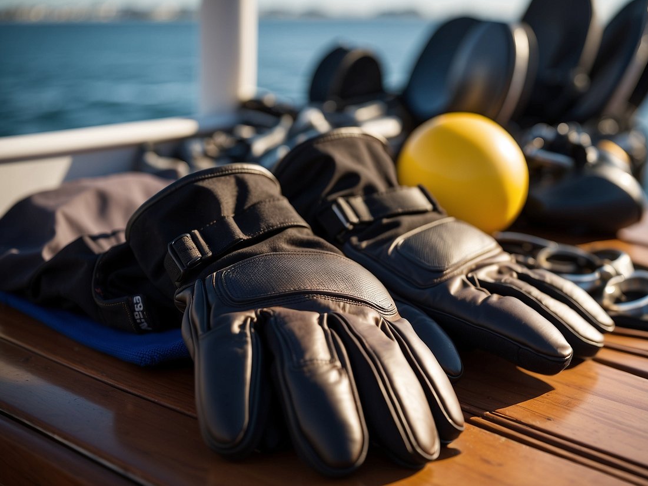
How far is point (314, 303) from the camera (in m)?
0.458
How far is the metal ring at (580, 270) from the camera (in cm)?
70.3
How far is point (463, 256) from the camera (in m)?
0.571
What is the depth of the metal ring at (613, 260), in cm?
69.5
